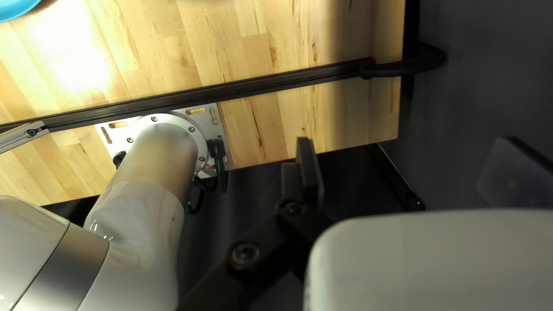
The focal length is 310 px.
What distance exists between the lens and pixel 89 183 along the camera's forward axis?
0.522 metres

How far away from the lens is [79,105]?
0.448 metres

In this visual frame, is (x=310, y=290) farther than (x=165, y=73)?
No

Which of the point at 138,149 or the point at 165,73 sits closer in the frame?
the point at 138,149

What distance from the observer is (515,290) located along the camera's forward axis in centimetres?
6.0

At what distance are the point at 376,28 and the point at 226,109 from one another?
243mm

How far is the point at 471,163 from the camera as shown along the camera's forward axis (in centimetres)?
46.3

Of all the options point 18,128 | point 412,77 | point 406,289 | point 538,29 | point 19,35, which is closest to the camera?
point 406,289

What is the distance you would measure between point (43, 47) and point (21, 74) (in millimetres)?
55

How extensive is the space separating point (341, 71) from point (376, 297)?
1.371 ft

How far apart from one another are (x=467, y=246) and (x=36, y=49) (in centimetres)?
51.3

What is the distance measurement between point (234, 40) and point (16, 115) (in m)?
0.339

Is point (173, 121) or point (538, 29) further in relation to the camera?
point (173, 121)

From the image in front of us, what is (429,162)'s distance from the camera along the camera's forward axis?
579 mm

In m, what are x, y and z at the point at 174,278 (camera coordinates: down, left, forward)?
(0.113, 0.090, 0.278)

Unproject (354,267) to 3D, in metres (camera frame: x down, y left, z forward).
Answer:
(0.025, -0.018, 0.067)

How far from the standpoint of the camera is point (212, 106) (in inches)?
17.94

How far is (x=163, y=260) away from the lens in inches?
10.95

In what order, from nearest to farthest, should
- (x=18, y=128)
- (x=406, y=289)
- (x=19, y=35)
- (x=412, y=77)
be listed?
(x=406, y=289) < (x=19, y=35) < (x=18, y=128) < (x=412, y=77)

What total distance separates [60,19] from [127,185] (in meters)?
0.240

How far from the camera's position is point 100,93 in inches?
17.33

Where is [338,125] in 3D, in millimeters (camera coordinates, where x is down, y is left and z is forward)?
(-47, -106, 497)

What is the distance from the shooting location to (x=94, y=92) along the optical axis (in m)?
0.439
